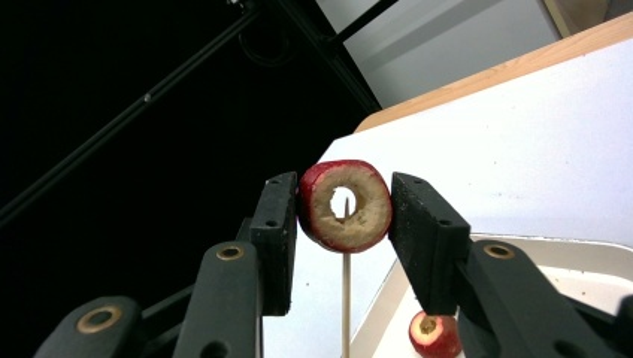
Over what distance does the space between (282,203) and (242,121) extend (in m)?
1.266

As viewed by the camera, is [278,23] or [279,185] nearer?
[279,185]

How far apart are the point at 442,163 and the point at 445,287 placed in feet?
0.924

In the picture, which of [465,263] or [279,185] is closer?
[465,263]

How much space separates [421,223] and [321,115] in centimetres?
147.0

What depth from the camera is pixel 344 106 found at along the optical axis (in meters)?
1.577

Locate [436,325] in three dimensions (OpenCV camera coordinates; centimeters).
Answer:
(6.8, 8.4, 18.3)

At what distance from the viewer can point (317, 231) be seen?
0.085m

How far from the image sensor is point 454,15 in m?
1.342

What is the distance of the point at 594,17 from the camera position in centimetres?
123.3

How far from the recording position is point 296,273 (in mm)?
377

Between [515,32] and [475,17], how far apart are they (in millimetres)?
164

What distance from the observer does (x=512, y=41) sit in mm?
1287

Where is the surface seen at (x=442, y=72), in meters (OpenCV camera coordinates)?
(0.597, -0.501, 1.523)

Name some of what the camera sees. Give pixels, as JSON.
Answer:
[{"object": "cored fruit", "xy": [344, 205]}]

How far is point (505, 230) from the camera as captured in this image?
223 millimetres

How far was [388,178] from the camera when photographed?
1.268 ft

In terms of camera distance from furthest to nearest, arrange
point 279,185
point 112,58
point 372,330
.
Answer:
1. point 112,58
2. point 372,330
3. point 279,185
